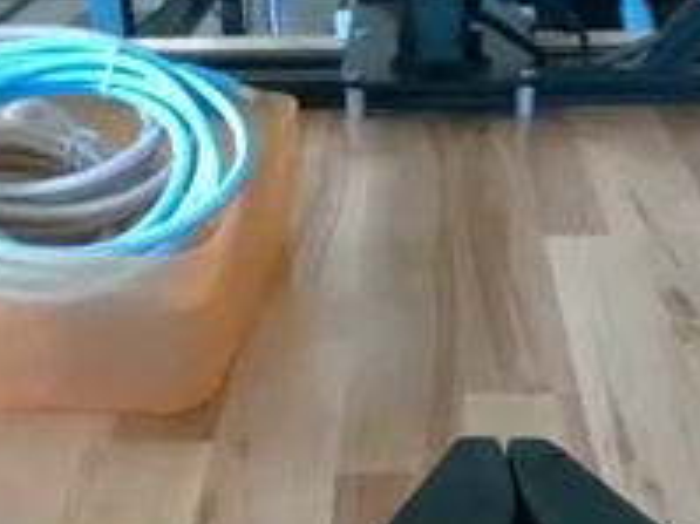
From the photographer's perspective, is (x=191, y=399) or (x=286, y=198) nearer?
(x=191, y=399)

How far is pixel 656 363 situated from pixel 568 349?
0.035m

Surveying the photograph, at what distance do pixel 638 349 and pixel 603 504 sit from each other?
37.3 centimetres

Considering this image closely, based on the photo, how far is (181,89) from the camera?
48.7cm

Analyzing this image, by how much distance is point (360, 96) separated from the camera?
73.4 cm

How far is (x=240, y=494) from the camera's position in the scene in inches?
14.74

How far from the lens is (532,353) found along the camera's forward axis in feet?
1.475

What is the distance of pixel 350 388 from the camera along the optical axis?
43.2 centimetres

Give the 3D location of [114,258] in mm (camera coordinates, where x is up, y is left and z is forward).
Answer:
(1, 80, 395)

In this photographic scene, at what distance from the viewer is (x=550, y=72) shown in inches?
29.23

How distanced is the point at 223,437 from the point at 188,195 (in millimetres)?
97

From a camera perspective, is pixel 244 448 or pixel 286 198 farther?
pixel 286 198

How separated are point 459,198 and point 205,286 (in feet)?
0.763

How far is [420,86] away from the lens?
72.8 centimetres

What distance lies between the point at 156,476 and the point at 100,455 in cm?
2.5

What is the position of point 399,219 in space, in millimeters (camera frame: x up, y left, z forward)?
(21, -25, 576)

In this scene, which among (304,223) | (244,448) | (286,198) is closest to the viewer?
(244,448)

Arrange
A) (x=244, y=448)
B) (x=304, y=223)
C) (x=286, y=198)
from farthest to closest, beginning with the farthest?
(x=304, y=223), (x=286, y=198), (x=244, y=448)

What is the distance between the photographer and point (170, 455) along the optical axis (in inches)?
15.54

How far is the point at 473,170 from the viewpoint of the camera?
0.637 metres

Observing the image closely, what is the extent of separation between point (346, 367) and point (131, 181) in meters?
0.115

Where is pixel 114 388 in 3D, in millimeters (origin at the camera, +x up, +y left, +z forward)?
(-46, 84, 410)

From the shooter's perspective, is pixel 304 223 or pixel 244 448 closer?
pixel 244 448
